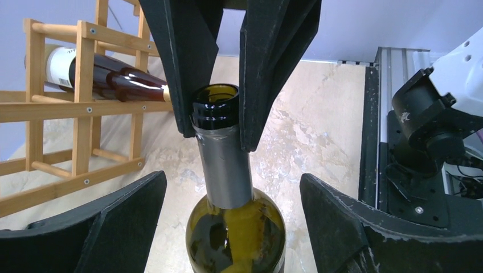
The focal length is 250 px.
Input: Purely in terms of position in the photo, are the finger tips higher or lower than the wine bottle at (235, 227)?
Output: higher
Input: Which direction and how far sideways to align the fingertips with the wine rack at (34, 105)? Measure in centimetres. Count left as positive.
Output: +22.8
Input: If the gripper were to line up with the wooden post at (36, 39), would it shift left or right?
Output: left
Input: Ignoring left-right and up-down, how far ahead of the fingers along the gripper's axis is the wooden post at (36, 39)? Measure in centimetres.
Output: 26.3
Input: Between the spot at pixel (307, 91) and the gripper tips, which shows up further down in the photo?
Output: the gripper tips
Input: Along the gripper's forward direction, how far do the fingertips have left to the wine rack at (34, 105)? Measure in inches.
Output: 5.0
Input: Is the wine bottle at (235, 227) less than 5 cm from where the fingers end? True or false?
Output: true
